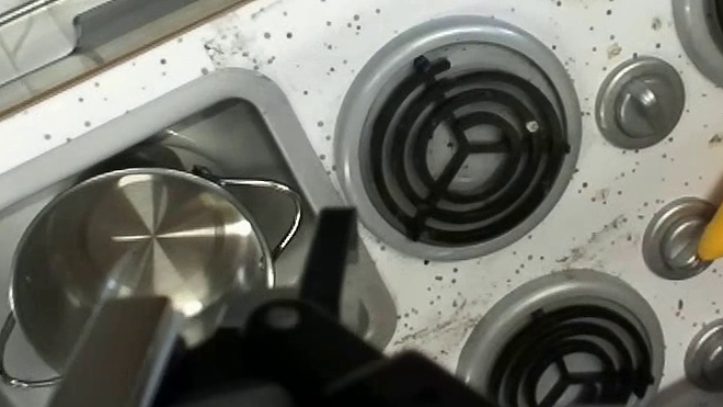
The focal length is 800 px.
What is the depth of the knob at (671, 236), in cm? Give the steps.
Actual size: about 3.5 cm
Endpoints: (644, 235), (699, 239)
Size in pixels = sqrt((699 - 644)^2 + (239 - 235)^2) = 55 px
Depth = focal length * actual size / size in pixels = 800 * 3.5 / 55 = 50.9 cm
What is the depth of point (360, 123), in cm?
43.4
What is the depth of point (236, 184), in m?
0.454
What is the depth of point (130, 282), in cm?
45.7
